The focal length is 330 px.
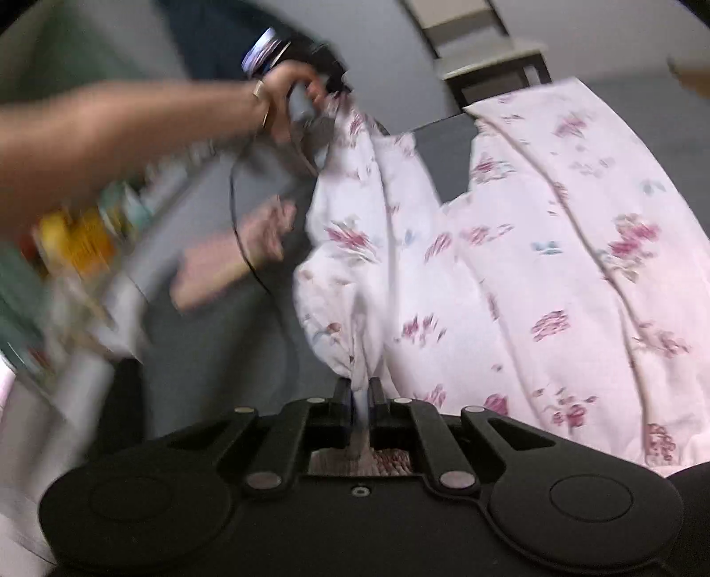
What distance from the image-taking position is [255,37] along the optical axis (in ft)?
3.439

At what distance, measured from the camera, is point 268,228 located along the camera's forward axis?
53.4 centimetres

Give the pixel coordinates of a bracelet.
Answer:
(258, 88)

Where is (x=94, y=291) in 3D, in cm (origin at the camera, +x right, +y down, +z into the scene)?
(-82.8, -4.9, 77.6)

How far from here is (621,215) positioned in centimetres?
26.2

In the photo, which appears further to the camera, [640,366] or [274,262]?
[274,262]

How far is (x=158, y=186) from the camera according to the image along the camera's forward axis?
3.676 ft

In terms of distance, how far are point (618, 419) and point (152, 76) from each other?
198.0 centimetres

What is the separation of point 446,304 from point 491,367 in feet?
0.266

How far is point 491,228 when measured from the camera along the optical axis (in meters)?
0.344

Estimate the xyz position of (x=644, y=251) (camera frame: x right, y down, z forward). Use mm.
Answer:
(268, -54, 227)

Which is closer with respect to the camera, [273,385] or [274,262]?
[273,385]

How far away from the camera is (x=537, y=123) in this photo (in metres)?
0.433

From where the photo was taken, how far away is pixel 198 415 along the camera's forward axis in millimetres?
380

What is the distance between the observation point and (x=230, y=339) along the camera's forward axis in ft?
1.470

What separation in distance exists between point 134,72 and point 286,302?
1626 millimetres

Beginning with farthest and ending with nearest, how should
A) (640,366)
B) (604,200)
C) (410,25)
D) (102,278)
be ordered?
(410,25)
(102,278)
(604,200)
(640,366)

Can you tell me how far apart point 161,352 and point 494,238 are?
58.6 centimetres
